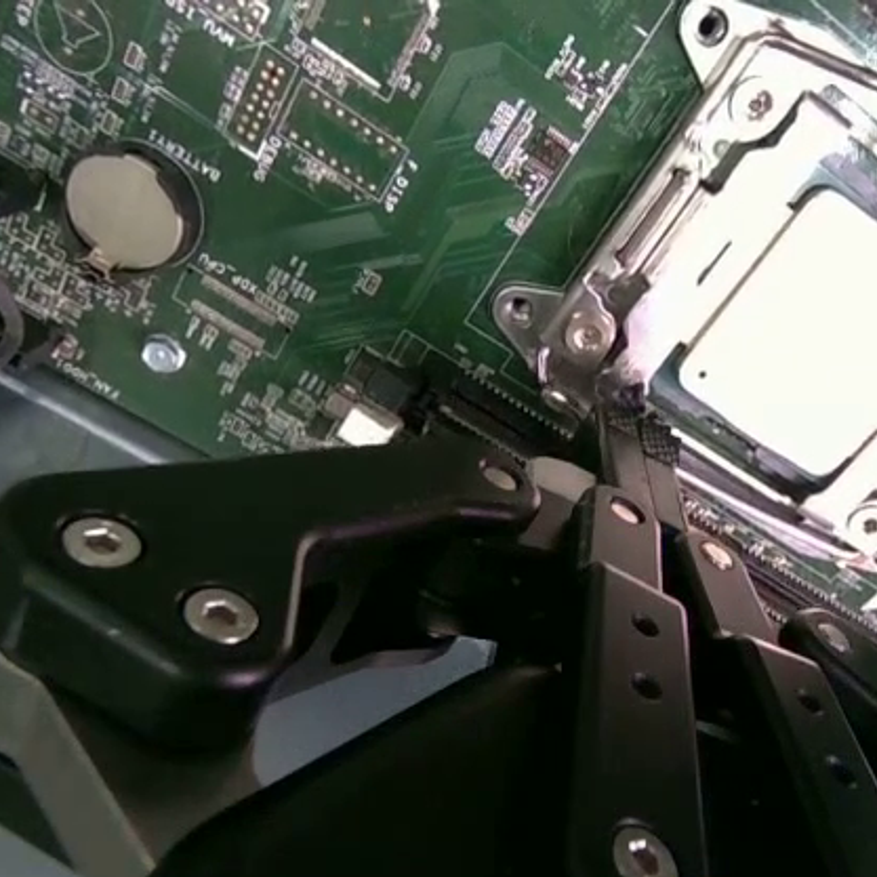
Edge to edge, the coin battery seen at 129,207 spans 0.023 metres.
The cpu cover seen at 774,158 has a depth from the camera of 0.134 metres.
